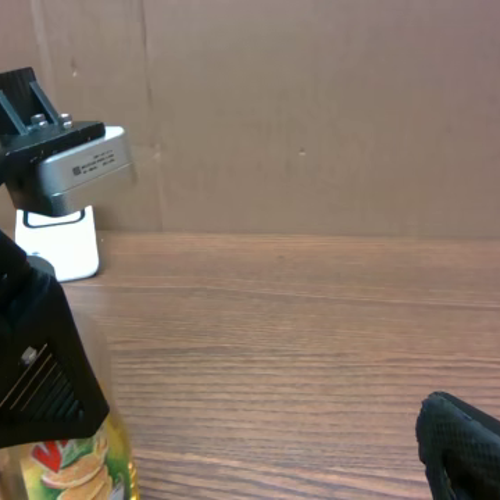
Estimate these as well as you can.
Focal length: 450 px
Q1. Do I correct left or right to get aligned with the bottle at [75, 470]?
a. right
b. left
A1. b. left

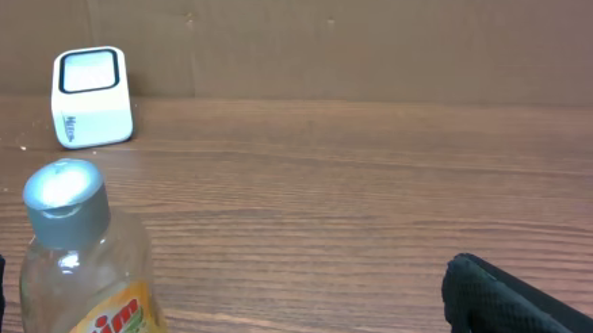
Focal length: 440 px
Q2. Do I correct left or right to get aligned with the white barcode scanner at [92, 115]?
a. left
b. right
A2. a. left

